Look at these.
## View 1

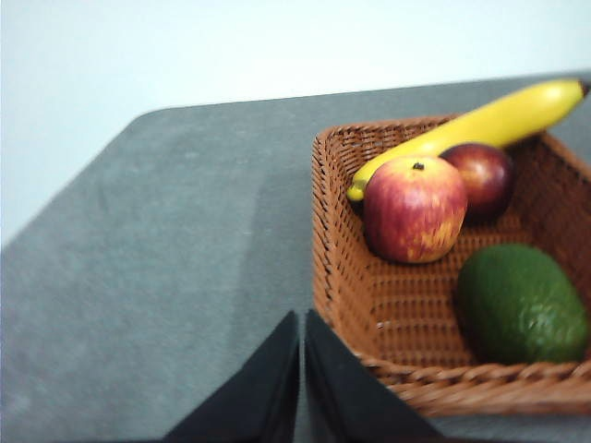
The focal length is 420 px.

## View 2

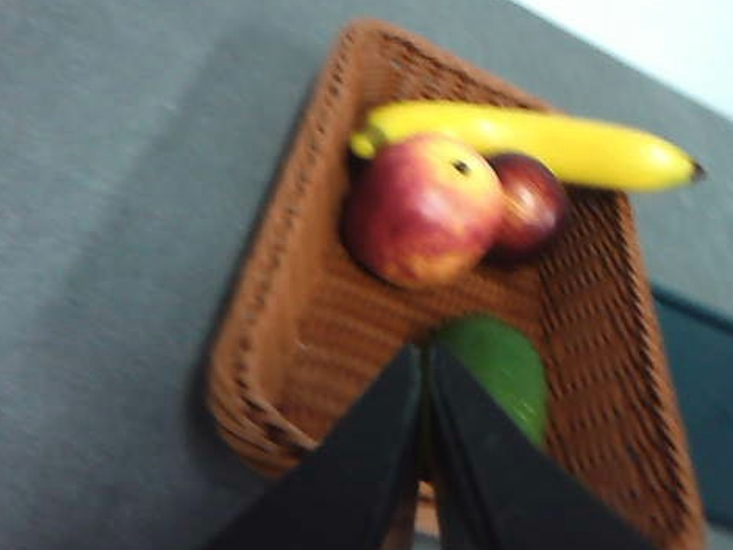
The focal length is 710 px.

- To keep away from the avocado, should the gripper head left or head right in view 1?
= left
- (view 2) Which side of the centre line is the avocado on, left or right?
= right
